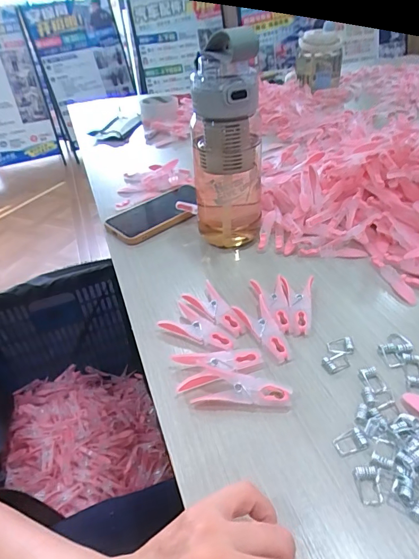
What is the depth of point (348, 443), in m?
0.281
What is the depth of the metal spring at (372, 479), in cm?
26.0
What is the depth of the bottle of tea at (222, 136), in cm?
43.9
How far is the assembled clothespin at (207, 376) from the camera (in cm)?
34.2
